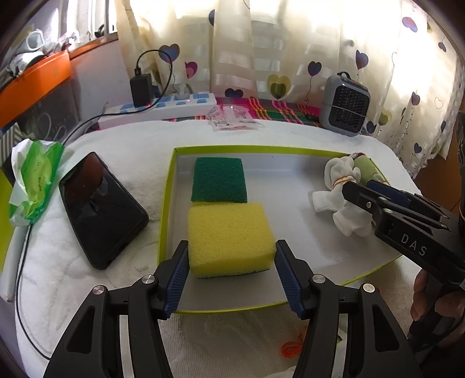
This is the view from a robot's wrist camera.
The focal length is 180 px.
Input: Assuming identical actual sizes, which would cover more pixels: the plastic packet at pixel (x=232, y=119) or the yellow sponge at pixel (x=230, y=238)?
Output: the yellow sponge
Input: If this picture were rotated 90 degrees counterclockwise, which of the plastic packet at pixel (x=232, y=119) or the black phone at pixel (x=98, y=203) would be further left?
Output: the plastic packet
